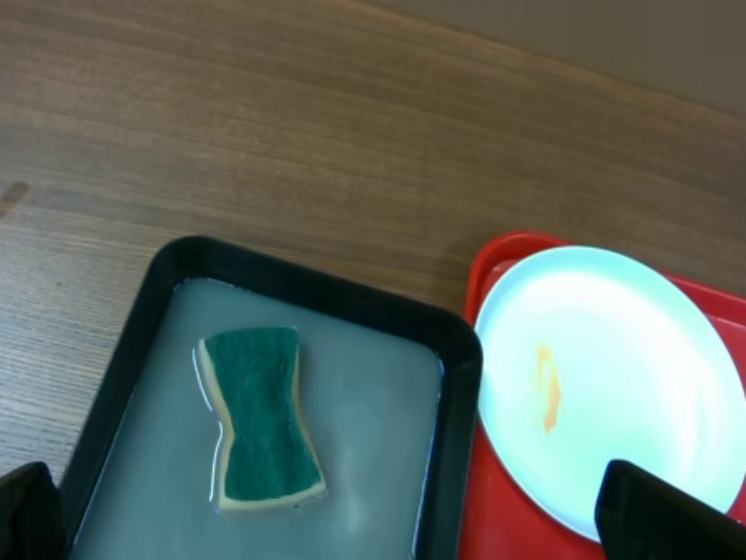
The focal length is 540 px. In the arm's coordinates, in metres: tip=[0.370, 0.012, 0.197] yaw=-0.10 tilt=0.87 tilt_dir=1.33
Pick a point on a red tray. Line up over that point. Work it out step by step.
Red tray: pixel (525, 557)
Going straight down, the gripper lands at: (259, 516)
Gap right in the image ≈ 0.151 m
Gap up in the image ≈ -0.019 m
Image right, in the arm's axes = (cos(yaw), sin(yaw)) = (cos(-0.10), sin(-0.10)) = (0.995, -0.100)
Image up, in the arm's axes = (-sin(yaw), cos(yaw)) = (0.100, 0.995)
Move = gap right × image right + gap up × image up = 0.151 × (0.995, -0.100) + (-0.019) × (0.100, 0.995) = (0.148, -0.034) m
Target = tip + move = (0.370, 0.012) + (0.148, -0.034) = (0.518, -0.022) m
Distance to move = √(0.148² + (-0.034)²) = 0.152 m
Lined up already (within 0.02 m)? 0.152 ≥ 0.02, so no
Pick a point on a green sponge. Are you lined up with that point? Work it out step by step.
Green sponge: pixel (268, 476)
Going straight down, the gripper lands at: (259, 516)
Gap right in the image ≈ 0.002 m
Gap up in the image ≈ 0.018 m
Image right, in the arm's axes = (cos(yaw), sin(yaw)) = (cos(-0.10), sin(-0.10)) = (0.995, -0.100)
Image up, in the arm's axes = (-sin(yaw), cos(yaw)) = (0.100, 0.995)
Move = gap right × image right + gap up × image up = 0.002 × (0.995, -0.100) + 0.018 × (0.100, 0.995) = (0.004, 0.018) m
Target = tip + move = (0.370, 0.012) + (0.004, 0.018) = (0.374, 0.030) m
Distance to move = √(0.004² + 0.018²) = 0.018 m
Lined up (within 0.02 m)? 0.018 < 0.02, so yes
